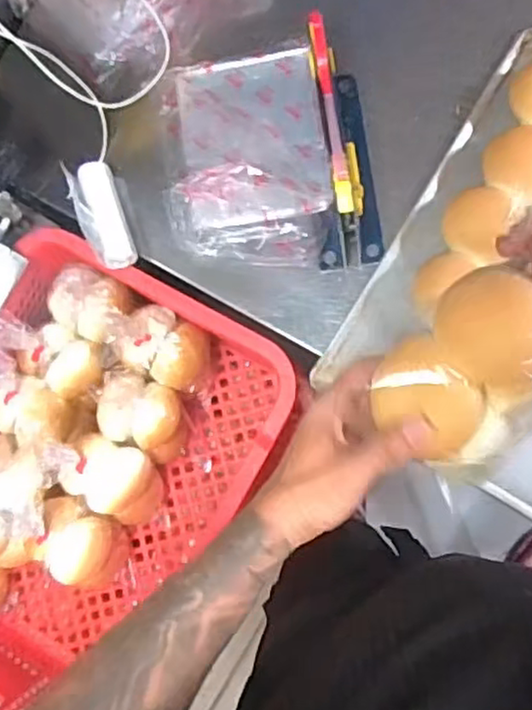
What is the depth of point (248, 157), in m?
0.696
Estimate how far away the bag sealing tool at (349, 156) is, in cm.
66.4
